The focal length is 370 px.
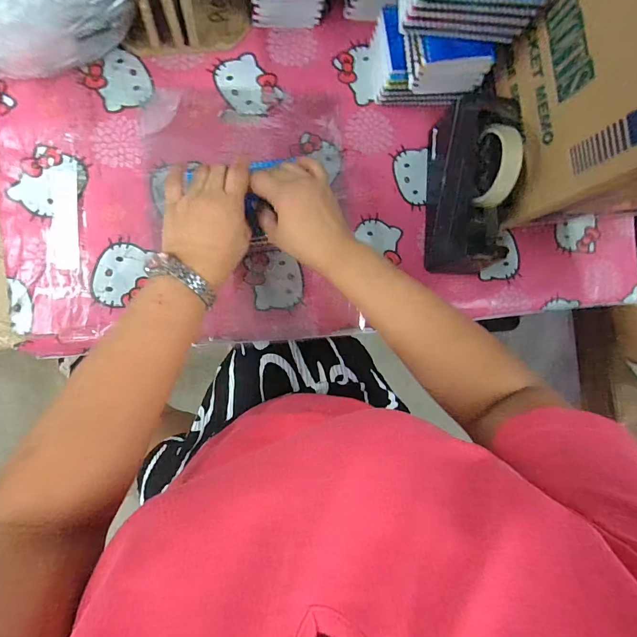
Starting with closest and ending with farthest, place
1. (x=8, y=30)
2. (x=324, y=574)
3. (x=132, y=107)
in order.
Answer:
1. (x=324, y=574)
2. (x=8, y=30)
3. (x=132, y=107)

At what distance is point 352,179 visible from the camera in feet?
1.650

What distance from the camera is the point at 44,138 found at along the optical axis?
438 millimetres

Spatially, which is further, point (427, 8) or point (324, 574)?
point (427, 8)

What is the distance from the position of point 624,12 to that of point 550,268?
30.8 cm

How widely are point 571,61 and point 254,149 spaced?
358 mm

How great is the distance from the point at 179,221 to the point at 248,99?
23.4 centimetres

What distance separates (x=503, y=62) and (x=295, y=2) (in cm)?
26.9

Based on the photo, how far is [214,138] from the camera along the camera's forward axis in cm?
47.5

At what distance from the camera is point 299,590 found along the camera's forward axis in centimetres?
17.4

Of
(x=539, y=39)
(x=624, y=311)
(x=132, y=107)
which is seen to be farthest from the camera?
(x=624, y=311)

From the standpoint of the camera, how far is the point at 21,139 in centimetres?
43.3

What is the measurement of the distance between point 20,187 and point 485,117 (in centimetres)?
55.1

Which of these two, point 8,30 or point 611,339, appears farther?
point 611,339

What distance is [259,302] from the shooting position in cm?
47.6

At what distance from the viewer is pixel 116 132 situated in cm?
45.2

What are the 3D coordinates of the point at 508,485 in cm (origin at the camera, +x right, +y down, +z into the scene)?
(10.1, 8.8, 19.6)

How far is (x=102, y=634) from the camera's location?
168 millimetres

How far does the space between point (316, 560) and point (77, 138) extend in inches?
20.17

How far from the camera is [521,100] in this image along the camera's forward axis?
43.8 cm

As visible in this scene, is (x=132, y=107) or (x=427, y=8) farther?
(x=132, y=107)

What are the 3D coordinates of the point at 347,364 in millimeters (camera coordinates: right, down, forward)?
(42, 66, 542)

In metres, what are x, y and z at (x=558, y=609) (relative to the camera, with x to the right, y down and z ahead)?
(0.096, 0.116, 0.148)
